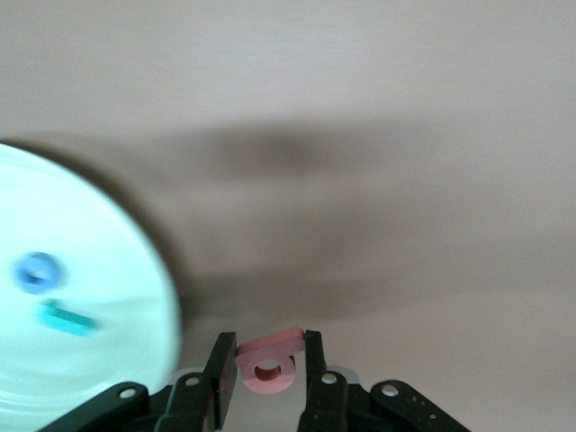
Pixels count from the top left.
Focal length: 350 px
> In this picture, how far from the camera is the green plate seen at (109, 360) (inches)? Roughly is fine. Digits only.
9
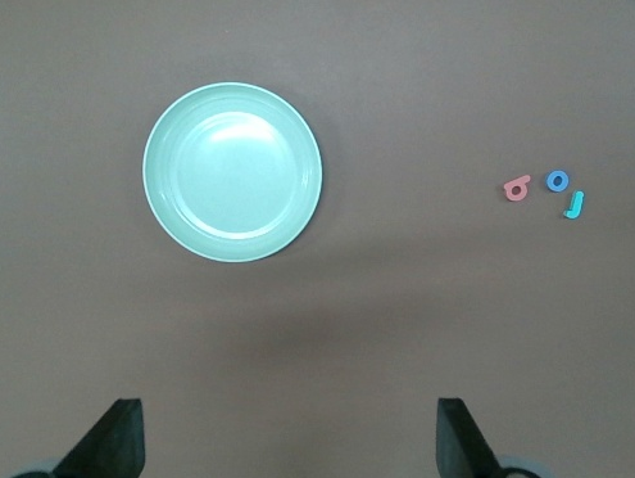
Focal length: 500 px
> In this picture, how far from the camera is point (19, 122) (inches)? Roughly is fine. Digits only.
22
